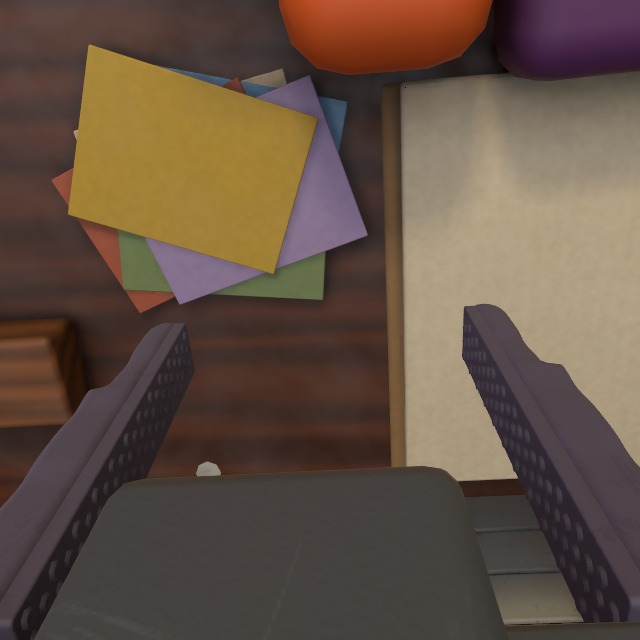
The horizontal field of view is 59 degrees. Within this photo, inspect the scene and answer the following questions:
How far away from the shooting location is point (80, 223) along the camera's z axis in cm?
32.3

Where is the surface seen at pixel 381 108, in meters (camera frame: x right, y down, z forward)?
(0.033, -0.113, 0.301)

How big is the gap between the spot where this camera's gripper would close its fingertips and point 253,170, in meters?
0.17

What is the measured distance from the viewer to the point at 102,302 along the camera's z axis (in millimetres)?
349

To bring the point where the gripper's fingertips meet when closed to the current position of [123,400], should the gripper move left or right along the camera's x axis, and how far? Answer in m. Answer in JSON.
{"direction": "left", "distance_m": 0.046}

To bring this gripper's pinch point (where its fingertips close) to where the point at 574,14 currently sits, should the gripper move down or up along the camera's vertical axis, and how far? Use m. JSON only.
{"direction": "up", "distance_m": 0.130}

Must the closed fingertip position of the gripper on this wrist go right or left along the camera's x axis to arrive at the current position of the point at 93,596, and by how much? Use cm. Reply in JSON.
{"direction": "left", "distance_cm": 1.7}

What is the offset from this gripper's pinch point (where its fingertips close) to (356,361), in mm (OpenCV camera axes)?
(22, 21, 194)

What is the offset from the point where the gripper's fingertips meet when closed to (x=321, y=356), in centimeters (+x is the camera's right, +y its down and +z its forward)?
(-0.1, 1.8, 19.3)

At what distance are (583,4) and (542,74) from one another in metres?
0.03

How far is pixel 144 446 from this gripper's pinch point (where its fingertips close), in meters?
0.06

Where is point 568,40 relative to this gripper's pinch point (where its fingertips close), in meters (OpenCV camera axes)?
(0.102, -0.122, 0.066)

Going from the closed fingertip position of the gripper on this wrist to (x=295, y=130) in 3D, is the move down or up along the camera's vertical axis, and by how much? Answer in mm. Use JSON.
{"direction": "up", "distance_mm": 105}

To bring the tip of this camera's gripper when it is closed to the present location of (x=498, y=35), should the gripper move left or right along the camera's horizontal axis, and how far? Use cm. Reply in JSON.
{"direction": "right", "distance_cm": 8.1}

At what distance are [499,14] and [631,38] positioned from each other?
0.186ft

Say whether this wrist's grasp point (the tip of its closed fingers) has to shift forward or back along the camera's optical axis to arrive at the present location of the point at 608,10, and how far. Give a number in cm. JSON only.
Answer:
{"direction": "forward", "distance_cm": 6.0}

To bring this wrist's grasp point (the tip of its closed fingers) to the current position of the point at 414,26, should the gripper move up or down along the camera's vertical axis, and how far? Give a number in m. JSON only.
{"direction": "up", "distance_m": 0.119}

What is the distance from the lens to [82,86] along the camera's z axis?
29.9cm

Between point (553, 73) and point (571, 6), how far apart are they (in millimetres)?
27

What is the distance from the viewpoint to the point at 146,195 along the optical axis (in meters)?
0.31
